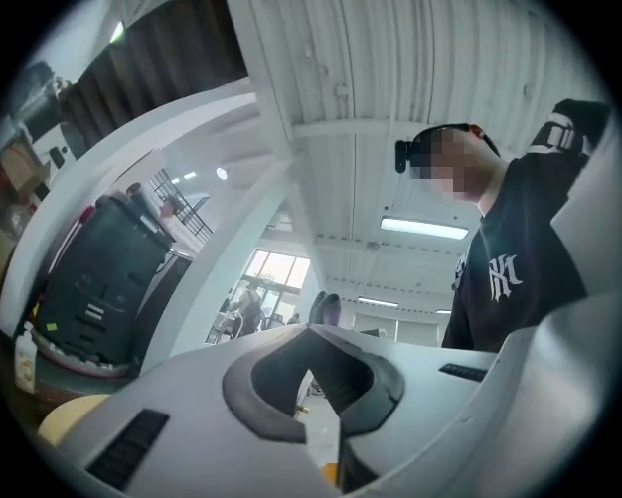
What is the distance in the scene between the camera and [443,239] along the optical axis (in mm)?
1917

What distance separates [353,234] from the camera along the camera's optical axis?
246.9 cm

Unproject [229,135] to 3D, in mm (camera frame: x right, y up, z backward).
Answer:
(-2006, 2786, -2892)

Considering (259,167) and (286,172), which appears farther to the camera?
(259,167)

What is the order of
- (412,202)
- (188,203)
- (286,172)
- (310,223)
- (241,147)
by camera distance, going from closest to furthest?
(286,172) → (412,202) → (310,223) → (241,147) → (188,203)

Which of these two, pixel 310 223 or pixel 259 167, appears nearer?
pixel 310 223

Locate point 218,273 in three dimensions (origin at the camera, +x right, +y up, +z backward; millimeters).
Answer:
(-543, -145, -790)

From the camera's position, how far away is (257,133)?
8.919ft

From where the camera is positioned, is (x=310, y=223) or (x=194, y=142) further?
(x=194, y=142)

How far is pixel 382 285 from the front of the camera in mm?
3669

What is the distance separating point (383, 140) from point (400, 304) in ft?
13.80

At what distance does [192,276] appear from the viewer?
746mm

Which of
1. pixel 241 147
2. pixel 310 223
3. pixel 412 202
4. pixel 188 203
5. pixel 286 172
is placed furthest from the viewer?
pixel 188 203

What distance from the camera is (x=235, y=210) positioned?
1.05 meters

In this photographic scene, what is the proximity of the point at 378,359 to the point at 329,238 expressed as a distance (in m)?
2.69

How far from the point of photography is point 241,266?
3.193 feet

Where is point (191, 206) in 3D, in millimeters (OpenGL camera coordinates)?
(-4690, 1684, -4854)

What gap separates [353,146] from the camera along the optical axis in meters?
1.38

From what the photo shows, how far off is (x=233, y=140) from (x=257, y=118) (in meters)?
1.00

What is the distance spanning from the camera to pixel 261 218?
1111mm

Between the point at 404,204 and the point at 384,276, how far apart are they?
6.763 ft

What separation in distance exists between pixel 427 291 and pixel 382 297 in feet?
4.13

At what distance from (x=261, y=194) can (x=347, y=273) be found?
9.862 ft
